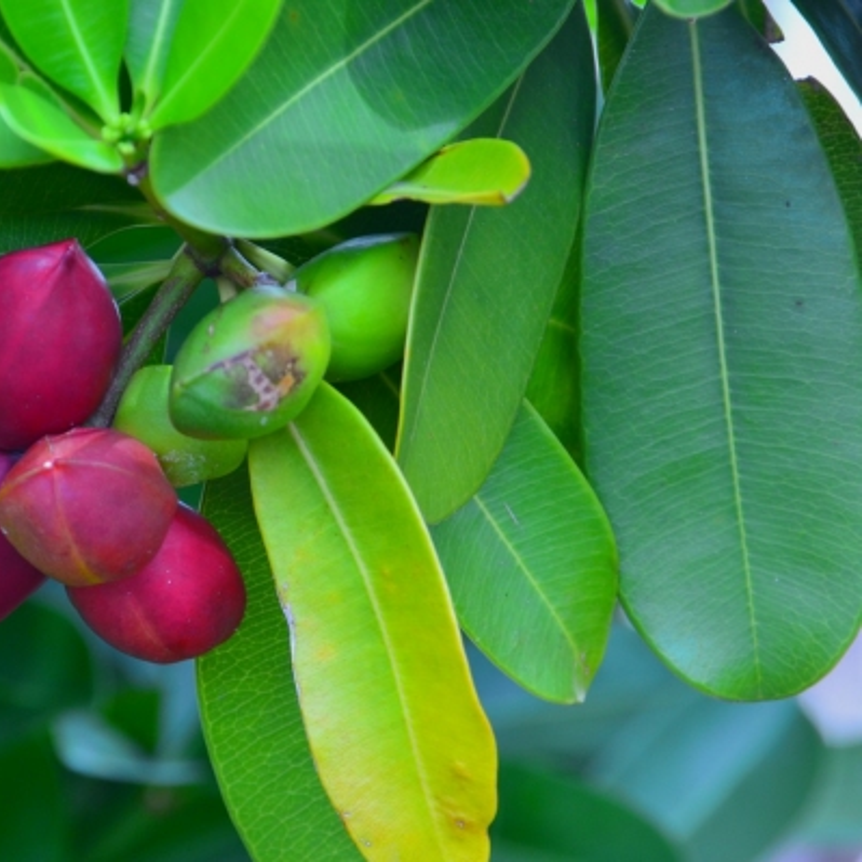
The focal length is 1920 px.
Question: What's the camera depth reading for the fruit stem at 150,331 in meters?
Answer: 0.336 m

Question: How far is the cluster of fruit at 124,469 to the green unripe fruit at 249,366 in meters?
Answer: 0.026 m

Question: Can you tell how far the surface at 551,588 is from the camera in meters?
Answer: 0.353 m

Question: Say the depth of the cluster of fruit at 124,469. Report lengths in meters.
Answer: 0.309 m

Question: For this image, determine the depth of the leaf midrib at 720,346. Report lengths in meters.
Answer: 0.361 m

